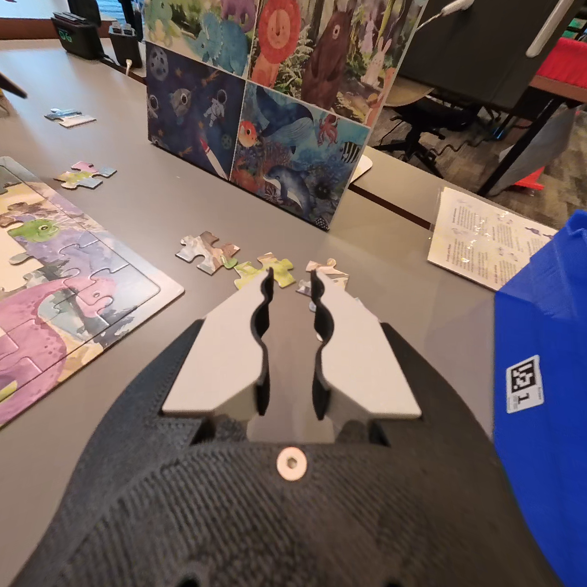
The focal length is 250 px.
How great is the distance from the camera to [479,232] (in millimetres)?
355

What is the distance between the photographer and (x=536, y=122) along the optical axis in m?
1.24

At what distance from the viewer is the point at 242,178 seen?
12.73 inches

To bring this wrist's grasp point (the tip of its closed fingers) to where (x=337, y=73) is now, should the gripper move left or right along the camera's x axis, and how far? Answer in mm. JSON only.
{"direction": "right", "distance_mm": 42}

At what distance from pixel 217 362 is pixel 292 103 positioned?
0.957 feet

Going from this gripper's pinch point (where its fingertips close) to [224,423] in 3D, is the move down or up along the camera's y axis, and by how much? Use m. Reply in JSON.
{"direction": "down", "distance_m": 0.046}

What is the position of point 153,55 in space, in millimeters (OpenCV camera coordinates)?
(-172, -293, 303)

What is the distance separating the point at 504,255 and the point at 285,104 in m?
0.34

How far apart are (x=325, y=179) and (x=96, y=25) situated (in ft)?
2.15

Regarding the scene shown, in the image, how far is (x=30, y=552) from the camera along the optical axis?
4.74 inches

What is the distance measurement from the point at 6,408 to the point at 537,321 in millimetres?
378

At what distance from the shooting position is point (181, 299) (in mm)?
218

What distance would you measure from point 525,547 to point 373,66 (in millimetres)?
306

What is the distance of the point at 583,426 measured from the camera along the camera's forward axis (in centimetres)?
12.9

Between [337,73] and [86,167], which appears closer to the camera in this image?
[337,73]

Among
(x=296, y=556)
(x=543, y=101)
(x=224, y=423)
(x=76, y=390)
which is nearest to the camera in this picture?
(x=296, y=556)

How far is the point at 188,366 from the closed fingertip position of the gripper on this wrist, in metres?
0.09

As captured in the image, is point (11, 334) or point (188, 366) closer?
point (188, 366)

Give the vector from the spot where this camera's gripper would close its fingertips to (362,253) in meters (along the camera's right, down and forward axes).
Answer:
(0.082, -0.033, 0.140)

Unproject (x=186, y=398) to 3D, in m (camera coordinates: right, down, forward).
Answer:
(-0.029, 0.028, 0.066)

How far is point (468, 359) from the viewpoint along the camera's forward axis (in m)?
0.23

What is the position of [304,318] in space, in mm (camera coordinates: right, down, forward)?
(10, 23, 226)

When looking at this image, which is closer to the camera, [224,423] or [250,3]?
[224,423]

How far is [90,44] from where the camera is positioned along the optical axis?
0.51m

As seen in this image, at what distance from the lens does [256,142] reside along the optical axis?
29.6cm

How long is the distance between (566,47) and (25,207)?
165.4 centimetres

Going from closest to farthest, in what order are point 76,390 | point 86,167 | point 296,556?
point 296,556, point 76,390, point 86,167
